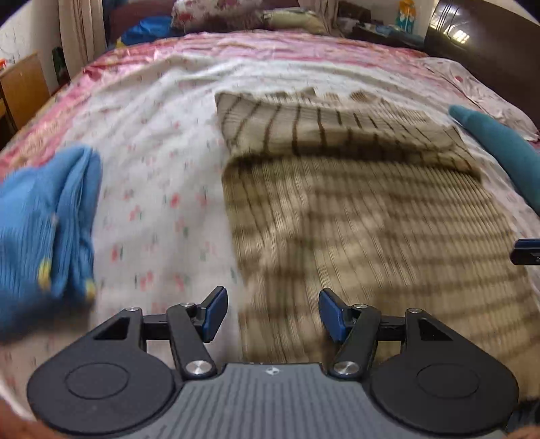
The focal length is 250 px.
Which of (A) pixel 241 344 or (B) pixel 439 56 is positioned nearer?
(A) pixel 241 344

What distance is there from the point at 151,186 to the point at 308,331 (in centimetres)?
19.5

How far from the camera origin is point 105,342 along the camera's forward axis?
6.1 cm

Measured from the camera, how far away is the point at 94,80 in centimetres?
54.9

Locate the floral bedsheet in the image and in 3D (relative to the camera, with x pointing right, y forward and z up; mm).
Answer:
(162,169), at (-115, 241, 68)

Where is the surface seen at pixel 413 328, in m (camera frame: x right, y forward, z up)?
(0.051, 0.076, -0.034)

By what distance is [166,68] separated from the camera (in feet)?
1.422

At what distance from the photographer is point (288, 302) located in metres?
0.168

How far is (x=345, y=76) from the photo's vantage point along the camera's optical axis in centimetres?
50.4

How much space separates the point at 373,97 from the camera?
37.8 centimetres

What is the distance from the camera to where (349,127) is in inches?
10.16

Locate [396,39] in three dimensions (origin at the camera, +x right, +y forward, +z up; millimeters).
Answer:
(817, 1119, 1266)

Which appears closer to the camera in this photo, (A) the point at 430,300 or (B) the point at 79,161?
(A) the point at 430,300

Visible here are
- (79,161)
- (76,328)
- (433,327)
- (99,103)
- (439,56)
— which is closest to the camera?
(433,327)

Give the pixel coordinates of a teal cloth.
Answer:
(503, 148)

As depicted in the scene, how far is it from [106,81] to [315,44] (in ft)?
2.401

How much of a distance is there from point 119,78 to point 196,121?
341 mm

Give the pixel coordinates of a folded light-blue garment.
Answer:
(47, 222)

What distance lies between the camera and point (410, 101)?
0.457 metres

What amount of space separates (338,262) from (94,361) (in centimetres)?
17.1
